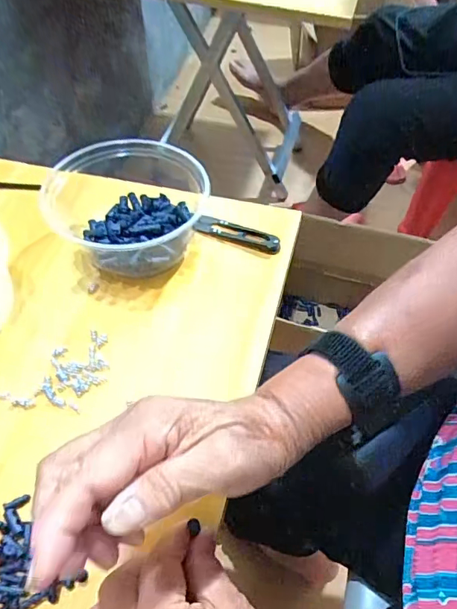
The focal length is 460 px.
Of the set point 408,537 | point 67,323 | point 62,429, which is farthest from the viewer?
point 67,323

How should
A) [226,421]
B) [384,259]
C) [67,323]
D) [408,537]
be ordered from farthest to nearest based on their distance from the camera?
[384,259] → [67,323] → [408,537] → [226,421]

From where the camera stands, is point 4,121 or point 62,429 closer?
point 62,429

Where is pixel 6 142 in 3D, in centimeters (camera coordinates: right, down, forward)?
(-37.7, -26.6, 94.1)

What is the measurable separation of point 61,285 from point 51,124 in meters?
0.707

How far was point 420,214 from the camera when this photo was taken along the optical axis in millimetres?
1056

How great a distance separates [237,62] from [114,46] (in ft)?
1.137

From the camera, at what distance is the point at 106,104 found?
1.213 metres

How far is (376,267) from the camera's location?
0.886 meters

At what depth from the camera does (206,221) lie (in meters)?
0.482

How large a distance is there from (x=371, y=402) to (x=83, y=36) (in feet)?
3.490

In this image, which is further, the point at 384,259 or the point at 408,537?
the point at 384,259

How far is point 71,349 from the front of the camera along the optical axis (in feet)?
1.284

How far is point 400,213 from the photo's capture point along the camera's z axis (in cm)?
137.5

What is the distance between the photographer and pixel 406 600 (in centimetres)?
24.8

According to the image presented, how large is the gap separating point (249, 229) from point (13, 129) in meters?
0.676

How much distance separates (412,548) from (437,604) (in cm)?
4.8

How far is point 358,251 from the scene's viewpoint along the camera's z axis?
0.880 m

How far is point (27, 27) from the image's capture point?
0.941m

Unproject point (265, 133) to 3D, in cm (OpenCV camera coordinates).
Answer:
(13.0, -49.1, 150.3)

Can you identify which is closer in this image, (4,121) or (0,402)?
(0,402)

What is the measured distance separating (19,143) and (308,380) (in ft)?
2.936

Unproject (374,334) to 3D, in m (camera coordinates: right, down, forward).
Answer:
(0.089, 0.020, 0.267)
